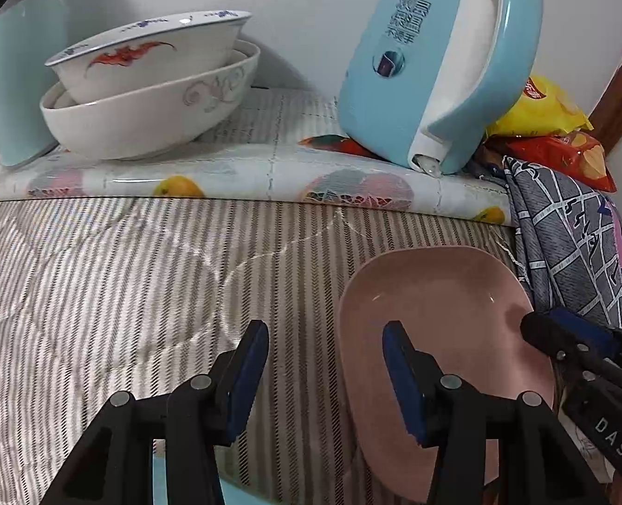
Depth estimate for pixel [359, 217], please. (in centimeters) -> Roughly 20.4 centimeters
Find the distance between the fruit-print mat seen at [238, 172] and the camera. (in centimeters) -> Roughly 17.7 centimeters
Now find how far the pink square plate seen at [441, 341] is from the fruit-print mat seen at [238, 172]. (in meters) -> Roughly 0.168 meters
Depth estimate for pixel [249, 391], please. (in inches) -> Roughly 3.4 inches
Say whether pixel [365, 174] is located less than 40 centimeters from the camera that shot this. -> Yes
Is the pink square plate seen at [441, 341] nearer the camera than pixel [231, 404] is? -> No
